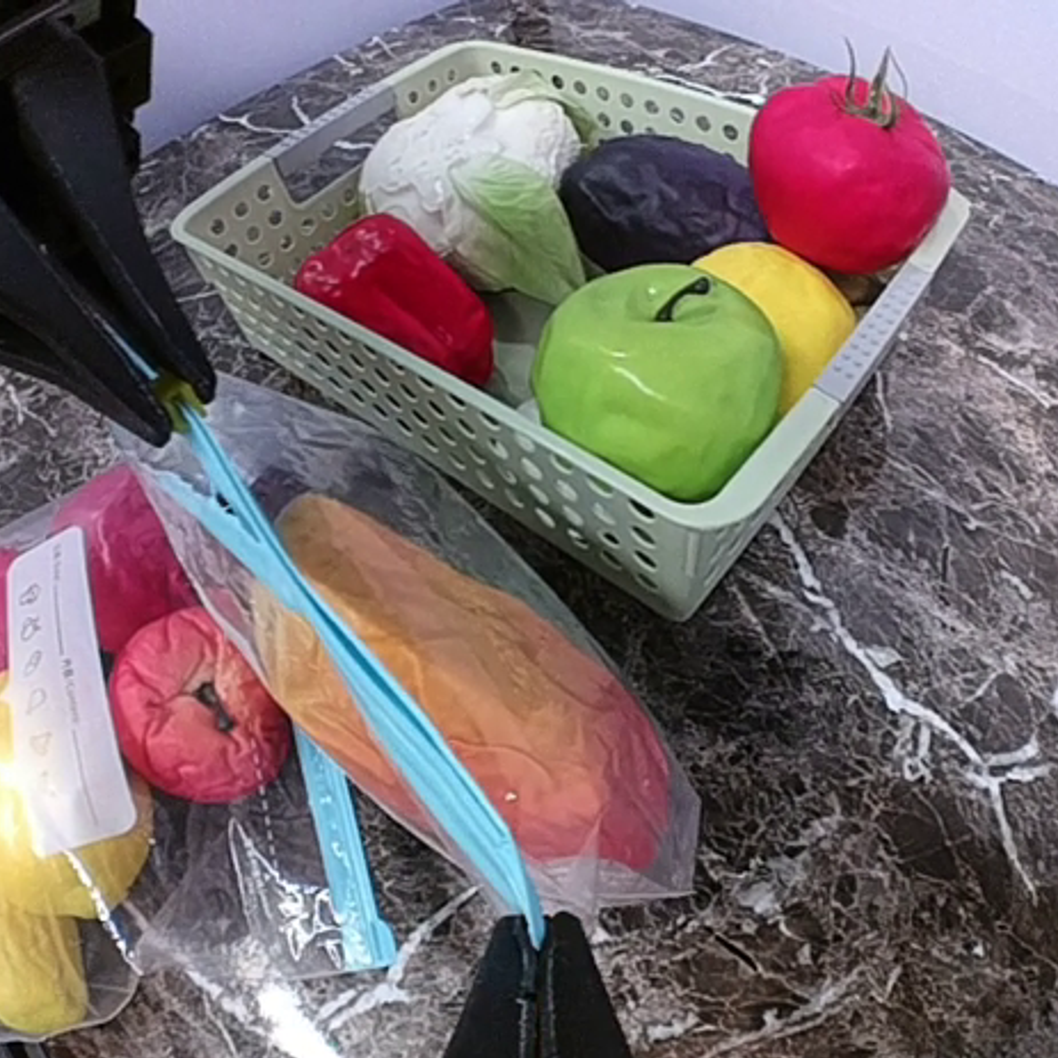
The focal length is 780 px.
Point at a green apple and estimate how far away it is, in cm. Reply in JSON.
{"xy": [661, 366], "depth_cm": 20.1}
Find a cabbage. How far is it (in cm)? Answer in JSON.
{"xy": [469, 170], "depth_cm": 31.6}
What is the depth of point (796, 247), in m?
0.26
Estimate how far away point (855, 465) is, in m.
0.30
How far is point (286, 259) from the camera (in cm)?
37.0
